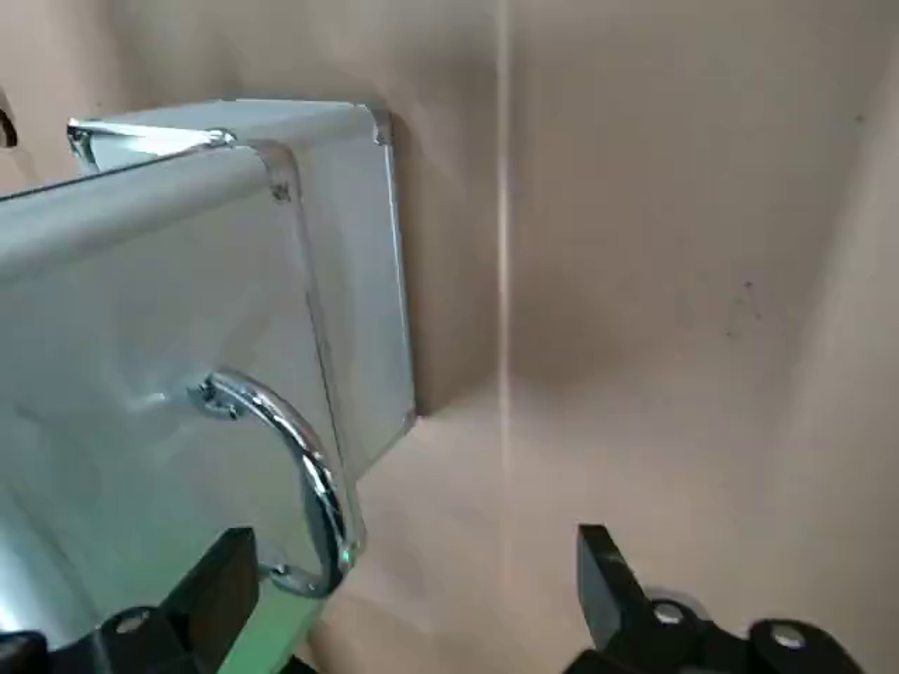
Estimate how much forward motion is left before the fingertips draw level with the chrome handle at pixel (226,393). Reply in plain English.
In the pointing direction, the distance still to close between the jaws and the chrome handle at pixel (226,393) is 5.4 centimetres.
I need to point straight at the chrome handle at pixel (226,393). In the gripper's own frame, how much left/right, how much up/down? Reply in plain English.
In gripper coordinates, pointing the fingers straight at the chrome handle at pixel (226,393) calls for a shift of 7.7 centimetres left and 2.8 centimetres up.
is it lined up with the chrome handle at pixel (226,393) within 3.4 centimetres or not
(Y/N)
N.
